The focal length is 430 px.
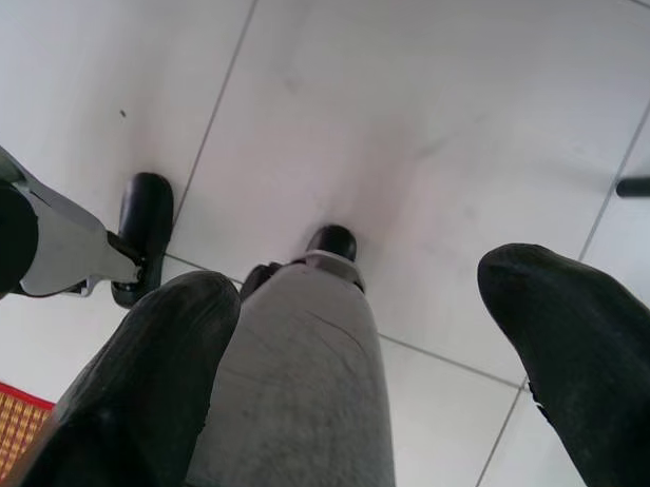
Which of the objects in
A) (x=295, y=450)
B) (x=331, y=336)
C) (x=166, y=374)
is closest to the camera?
(x=166, y=374)

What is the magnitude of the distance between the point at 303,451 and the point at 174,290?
48mm

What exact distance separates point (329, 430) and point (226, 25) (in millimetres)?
602

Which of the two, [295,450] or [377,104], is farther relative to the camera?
[377,104]

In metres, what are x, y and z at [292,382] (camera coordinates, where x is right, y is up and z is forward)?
(-0.009, -0.038, 0.117)

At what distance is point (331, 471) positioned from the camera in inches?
3.85

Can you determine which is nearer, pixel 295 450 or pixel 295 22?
pixel 295 450

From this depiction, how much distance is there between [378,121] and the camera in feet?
1.920

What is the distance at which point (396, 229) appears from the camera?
1.955 ft

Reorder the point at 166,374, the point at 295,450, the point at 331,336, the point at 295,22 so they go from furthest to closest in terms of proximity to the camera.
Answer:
the point at 295,22
the point at 331,336
the point at 295,450
the point at 166,374

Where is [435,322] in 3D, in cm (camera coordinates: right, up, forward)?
(15.6, -11.1, 60.6)

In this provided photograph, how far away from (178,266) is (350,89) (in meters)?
0.351

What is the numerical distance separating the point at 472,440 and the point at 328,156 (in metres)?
0.459

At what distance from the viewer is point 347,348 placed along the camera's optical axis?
5.92 inches

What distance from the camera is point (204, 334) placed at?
78 millimetres

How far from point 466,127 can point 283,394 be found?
0.549m

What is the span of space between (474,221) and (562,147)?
6.12 inches

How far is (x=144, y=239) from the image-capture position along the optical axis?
1.907 ft

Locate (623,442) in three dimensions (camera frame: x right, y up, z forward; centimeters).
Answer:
(4.3, -2.9, 6.2)

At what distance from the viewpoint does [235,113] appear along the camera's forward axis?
23.23 inches

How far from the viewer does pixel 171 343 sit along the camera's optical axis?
0.068 metres

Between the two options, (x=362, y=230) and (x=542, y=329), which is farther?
(x=362, y=230)

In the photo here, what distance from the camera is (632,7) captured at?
0.567 m
